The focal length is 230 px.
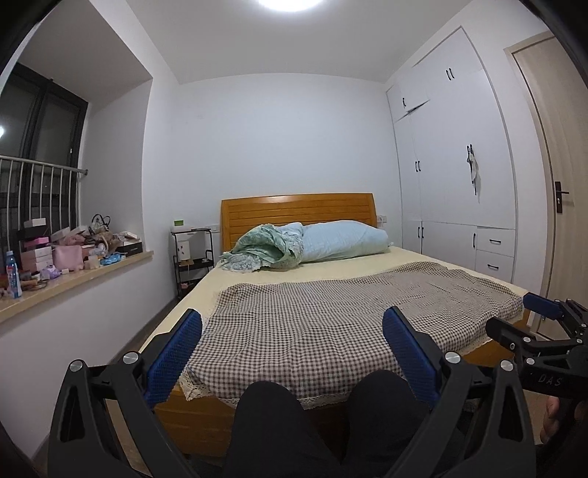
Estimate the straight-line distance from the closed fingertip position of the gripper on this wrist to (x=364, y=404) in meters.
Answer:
0.382

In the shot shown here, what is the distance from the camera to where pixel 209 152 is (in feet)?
7.501

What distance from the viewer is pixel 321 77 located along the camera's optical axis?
7.656 ft

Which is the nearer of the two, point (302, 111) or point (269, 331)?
point (269, 331)

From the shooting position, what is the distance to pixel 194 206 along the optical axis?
91.75 inches

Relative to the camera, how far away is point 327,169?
2474 mm

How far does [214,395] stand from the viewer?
17.27 inches

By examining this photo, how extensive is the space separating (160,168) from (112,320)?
1.512m

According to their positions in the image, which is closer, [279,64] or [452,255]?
[452,255]

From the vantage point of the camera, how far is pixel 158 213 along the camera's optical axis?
1894 millimetres

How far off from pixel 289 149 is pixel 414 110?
155.4cm

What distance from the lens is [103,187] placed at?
1480mm

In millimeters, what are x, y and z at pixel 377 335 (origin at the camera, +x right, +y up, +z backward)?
(260, -269, -614)

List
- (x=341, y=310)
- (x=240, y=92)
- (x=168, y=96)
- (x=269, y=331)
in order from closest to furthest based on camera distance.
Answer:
(x=269, y=331) → (x=341, y=310) → (x=168, y=96) → (x=240, y=92)

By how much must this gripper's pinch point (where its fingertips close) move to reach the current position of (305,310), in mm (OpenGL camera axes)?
(56, -211, -722)

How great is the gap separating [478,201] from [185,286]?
111.31 inches

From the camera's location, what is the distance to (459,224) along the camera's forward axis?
5.366 feet

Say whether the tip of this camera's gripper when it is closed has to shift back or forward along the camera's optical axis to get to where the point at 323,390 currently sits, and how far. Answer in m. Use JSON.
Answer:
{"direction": "forward", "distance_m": 0.346}

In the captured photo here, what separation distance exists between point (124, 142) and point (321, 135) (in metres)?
2.120

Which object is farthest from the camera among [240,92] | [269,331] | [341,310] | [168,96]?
[240,92]

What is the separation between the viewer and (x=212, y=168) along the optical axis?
231.4 cm

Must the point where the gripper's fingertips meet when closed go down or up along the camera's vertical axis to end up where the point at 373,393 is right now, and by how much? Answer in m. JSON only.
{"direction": "down", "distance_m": 0.256}

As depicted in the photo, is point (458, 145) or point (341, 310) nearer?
point (341, 310)

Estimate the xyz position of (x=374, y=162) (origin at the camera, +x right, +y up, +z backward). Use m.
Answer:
(1.029, 1.034, -2.526)

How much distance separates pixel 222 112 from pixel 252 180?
948mm

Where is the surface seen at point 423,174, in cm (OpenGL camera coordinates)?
(144.0, 78.2, -207.5)

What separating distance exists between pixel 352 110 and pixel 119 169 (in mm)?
2680
